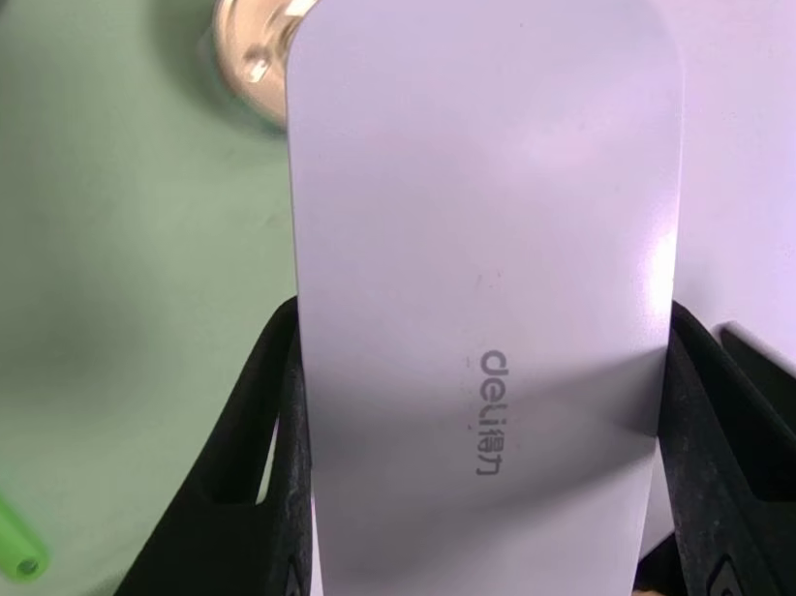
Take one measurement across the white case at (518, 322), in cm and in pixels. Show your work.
Actual size ~ 5.9 cm
Edge pixels: (299, 322), (669, 322)
Apparent size = 669 - 299 = 370 px
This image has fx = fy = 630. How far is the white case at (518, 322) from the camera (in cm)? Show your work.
Depth = focal length * actual size / apparent size = 630 * 5.9 / 370 = 10.0 cm
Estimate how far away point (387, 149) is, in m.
0.09
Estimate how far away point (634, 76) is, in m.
0.09
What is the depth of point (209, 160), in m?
0.25
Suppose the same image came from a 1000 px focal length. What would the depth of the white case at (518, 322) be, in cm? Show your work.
Depth = focal length * actual size / apparent size = 1000 * 5.9 / 370 = 15.9 cm
